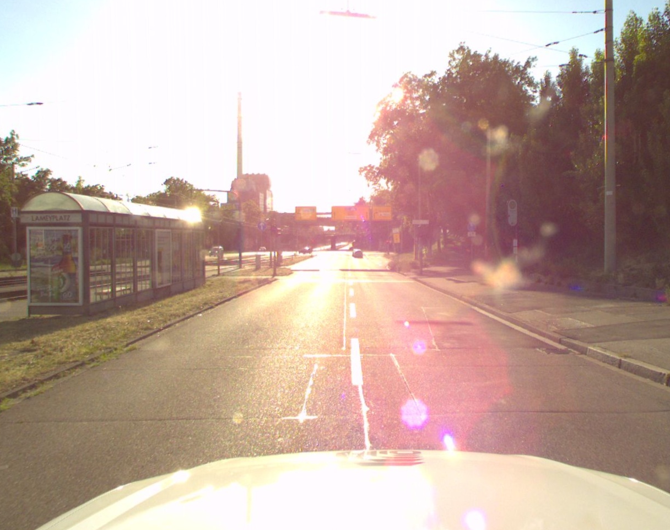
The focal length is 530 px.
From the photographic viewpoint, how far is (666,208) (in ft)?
50.1

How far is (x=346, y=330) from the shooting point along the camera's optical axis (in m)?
10.0

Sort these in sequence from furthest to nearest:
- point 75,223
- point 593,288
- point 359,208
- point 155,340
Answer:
point 359,208, point 593,288, point 75,223, point 155,340

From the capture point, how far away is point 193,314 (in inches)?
500

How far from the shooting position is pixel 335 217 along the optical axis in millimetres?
62100

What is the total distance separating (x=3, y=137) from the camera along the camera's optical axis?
62382 mm

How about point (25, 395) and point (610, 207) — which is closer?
point (25, 395)

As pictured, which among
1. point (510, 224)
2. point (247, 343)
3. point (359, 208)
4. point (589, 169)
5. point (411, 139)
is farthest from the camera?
point (359, 208)

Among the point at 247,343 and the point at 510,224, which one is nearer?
the point at 247,343

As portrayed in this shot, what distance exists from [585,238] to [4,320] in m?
21.8

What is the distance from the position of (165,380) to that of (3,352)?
375 cm

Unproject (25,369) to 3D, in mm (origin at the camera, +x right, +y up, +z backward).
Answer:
(-3990, -1326, -7322)

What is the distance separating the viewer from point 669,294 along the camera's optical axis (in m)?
11.1

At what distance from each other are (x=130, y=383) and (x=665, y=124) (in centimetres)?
1604

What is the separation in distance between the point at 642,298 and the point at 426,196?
5348cm

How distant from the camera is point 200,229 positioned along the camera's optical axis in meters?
22.0

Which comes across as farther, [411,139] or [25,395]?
[411,139]

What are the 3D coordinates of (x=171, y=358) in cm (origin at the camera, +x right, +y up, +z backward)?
(-228, -129, -780)

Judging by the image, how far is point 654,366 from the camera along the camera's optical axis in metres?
6.28

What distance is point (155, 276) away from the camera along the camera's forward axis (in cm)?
1741

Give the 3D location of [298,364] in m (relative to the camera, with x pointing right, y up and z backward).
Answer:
(-0.45, -1.31, -7.29)

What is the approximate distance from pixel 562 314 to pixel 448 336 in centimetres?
324

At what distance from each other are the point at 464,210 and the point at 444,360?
3075 centimetres
